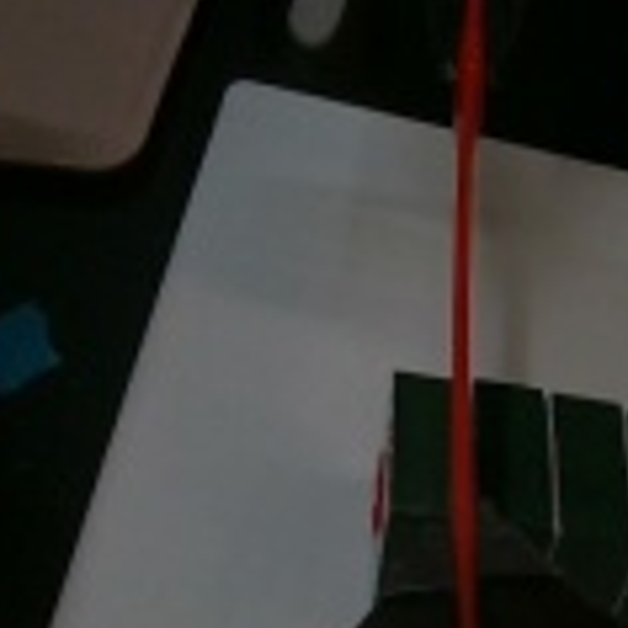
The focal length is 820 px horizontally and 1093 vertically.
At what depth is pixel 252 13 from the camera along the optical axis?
0.361 m

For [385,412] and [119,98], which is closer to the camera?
[385,412]

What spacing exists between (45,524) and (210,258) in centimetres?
8.6

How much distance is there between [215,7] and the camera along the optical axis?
1.185 ft

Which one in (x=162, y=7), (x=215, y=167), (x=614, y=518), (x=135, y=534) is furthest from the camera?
(x=162, y=7)

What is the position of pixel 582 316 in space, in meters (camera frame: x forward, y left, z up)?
(0.270, -0.091, 0.000)

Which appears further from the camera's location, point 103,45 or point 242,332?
point 103,45

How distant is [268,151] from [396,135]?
49 millimetres

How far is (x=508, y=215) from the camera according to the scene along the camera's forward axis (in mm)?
297

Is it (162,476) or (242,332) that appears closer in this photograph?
(162,476)

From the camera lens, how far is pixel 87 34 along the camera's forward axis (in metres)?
0.342

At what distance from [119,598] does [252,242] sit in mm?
107

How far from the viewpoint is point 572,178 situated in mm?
312

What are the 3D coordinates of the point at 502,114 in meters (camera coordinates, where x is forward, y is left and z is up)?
(0.333, -0.077, 0.060)

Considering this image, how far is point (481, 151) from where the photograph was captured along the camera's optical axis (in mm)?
318

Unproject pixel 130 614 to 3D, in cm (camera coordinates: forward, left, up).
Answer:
(20.6, 4.5, -5.6)

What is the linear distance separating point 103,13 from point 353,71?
10.0cm

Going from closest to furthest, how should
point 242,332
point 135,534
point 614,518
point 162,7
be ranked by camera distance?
point 614,518 → point 135,534 → point 242,332 → point 162,7

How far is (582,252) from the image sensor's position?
0.947 ft

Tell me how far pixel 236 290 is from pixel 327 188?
50 mm

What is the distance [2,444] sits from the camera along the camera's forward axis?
23.5cm

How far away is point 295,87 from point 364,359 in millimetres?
110

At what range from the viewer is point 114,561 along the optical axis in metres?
0.214
